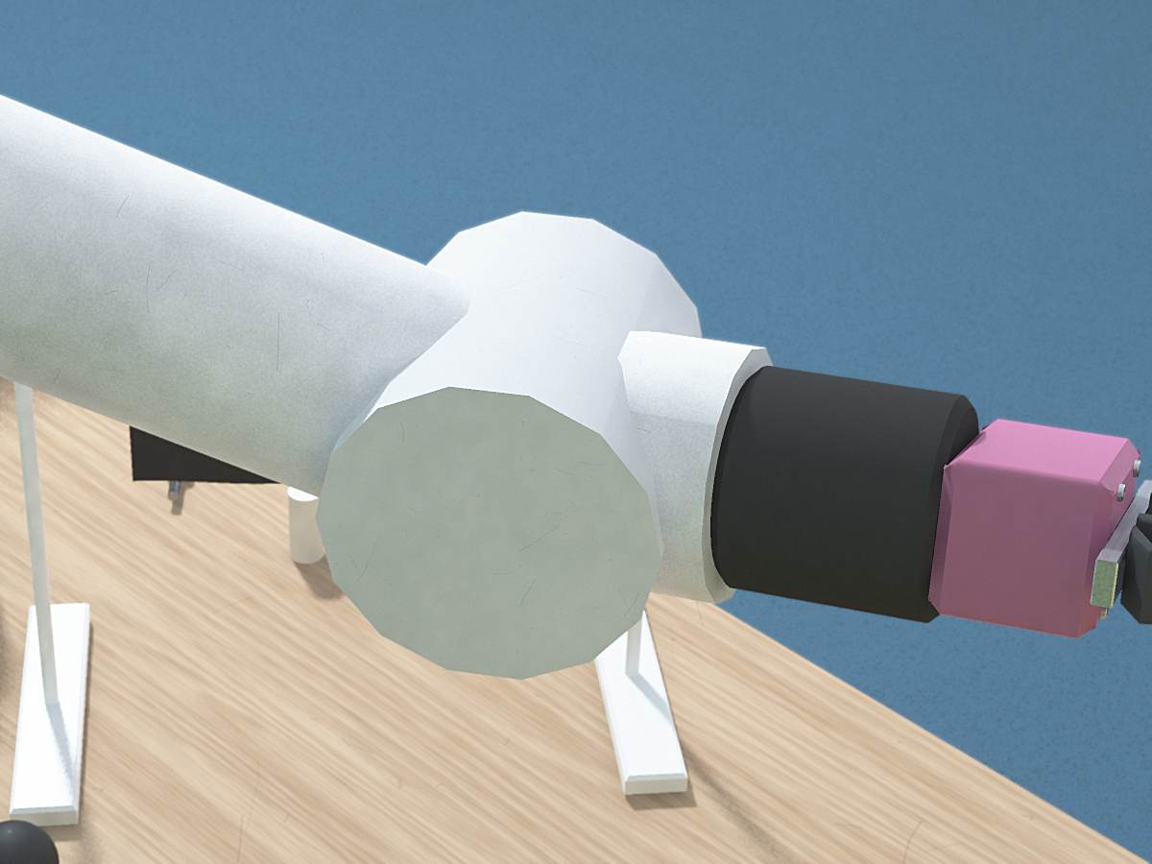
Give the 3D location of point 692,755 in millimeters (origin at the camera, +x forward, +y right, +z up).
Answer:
(1187, 57, -157)

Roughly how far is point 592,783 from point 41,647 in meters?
0.27

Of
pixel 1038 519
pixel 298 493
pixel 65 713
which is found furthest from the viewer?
pixel 298 493

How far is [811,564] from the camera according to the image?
0.69m

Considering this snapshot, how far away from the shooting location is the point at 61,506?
1.34 metres

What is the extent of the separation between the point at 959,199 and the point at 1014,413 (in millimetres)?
519

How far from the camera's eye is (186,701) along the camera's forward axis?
1206mm

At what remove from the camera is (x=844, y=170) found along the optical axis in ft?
10.38

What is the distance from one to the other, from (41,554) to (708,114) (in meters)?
2.25

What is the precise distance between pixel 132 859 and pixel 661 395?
509mm

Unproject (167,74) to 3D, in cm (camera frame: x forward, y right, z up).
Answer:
(332.9, -55.7, 48.7)

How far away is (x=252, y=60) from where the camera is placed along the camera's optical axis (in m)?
3.38

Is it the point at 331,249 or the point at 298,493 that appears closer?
the point at 331,249

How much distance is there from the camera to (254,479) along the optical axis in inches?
43.97

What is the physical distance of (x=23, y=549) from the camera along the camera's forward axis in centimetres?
130.8

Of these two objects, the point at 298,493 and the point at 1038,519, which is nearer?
the point at 1038,519

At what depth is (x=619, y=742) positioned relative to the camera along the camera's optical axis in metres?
1.18

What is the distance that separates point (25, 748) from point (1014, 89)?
2497mm

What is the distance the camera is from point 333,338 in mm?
700

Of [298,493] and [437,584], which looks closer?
[437,584]

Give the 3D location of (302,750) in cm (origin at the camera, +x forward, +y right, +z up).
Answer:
(117.8, -13.2, -15.3)

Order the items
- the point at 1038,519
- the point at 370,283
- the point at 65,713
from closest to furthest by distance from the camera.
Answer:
1. the point at 1038,519
2. the point at 370,283
3. the point at 65,713

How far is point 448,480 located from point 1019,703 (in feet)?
5.32
